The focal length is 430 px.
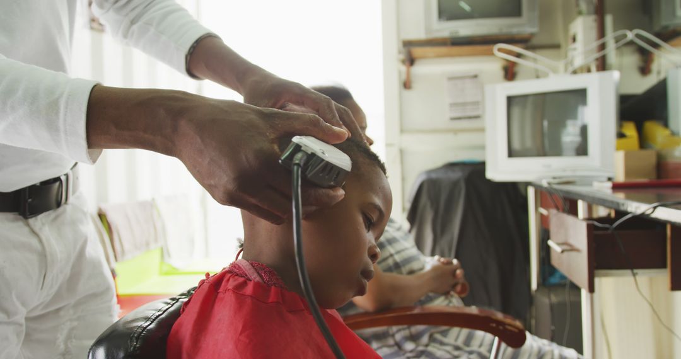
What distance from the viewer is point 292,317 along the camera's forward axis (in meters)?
0.59

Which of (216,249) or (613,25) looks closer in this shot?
(613,25)

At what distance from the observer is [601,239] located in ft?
4.29

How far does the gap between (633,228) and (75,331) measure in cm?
162

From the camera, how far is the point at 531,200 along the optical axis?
7.51 feet

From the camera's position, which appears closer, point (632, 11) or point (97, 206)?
point (97, 206)

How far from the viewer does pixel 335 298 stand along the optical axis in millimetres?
630

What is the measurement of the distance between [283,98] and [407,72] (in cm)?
249

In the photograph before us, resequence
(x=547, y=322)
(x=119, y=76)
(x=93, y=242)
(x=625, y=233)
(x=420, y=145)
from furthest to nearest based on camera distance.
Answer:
(x=420, y=145), (x=119, y=76), (x=547, y=322), (x=625, y=233), (x=93, y=242)

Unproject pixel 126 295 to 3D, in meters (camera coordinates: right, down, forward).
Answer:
(-1.08, 0.59, 2.18)

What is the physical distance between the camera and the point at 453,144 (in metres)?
3.04

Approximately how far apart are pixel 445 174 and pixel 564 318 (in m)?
0.98

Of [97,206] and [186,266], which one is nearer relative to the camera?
[97,206]

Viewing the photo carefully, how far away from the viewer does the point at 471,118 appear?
3.05 metres

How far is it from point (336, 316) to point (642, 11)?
3022 millimetres

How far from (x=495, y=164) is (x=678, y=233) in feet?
4.35

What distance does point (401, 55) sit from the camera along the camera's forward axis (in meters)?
3.00

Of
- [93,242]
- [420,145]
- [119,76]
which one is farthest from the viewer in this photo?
[420,145]

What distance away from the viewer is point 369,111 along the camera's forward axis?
3.15 meters

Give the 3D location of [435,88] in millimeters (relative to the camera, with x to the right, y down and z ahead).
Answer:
(678, -651, 3074)

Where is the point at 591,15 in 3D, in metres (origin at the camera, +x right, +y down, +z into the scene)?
(1.46, -0.96, 2.51)

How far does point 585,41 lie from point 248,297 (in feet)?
8.68

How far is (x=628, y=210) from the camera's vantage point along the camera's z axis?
42.8 inches
